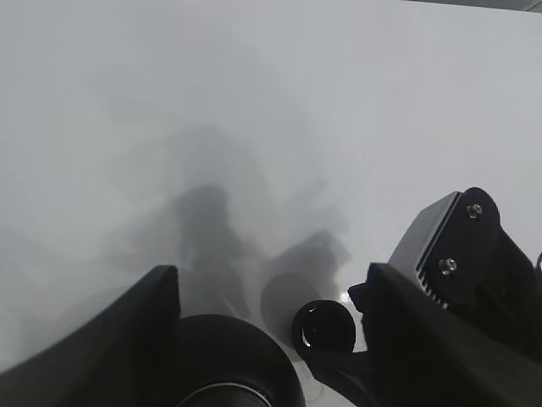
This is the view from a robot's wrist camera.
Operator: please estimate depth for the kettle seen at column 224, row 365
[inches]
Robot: approximately 9.9 in
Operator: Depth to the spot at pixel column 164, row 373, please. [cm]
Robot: approximately 10.7 cm
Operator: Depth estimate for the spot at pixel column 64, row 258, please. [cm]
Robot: approximately 31.0 cm
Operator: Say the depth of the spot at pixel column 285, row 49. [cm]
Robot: approximately 40.7 cm
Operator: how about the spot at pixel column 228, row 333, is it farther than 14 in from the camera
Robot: nope
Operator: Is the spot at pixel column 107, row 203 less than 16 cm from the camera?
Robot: nope
